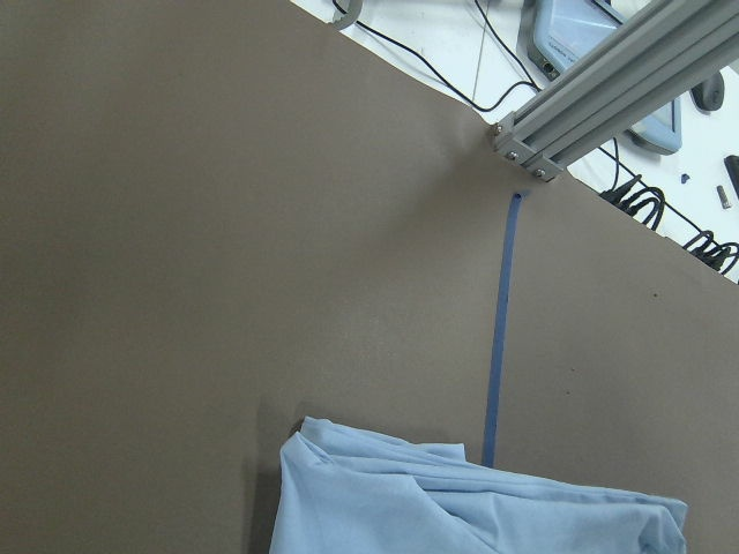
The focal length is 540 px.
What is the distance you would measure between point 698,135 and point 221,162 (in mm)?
908

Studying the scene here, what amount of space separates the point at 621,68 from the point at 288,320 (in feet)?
0.94

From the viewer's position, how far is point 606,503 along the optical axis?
1.319 ft

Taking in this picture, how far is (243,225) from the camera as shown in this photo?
0.33 m

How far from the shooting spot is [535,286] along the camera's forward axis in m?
0.44

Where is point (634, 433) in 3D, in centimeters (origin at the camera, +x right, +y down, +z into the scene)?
(21.8, 12.7, 44.3)

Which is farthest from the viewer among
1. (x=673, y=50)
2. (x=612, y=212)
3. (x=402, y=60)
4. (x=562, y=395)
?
(x=402, y=60)

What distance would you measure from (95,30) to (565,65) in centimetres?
61.1

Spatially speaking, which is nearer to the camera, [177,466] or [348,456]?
[177,466]

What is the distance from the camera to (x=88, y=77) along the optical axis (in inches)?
12.33

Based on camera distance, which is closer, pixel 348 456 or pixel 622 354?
pixel 348 456

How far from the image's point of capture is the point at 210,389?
289 millimetres

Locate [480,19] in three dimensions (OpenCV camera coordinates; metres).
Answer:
(0.149, -0.351, 0.721)

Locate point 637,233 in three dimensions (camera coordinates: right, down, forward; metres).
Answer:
(0.272, -0.047, 0.545)

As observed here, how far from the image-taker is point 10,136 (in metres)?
0.28

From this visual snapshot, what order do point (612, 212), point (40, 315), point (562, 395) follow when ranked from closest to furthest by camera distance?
point (40, 315) < point (562, 395) < point (612, 212)

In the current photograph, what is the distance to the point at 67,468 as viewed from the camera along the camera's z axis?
0.25m

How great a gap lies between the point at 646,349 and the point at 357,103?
33.6 cm

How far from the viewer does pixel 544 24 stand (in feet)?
2.44

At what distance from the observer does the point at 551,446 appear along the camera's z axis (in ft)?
1.29

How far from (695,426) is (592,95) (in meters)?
0.31

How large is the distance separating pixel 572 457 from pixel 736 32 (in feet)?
1.00

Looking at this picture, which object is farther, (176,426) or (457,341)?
(457,341)
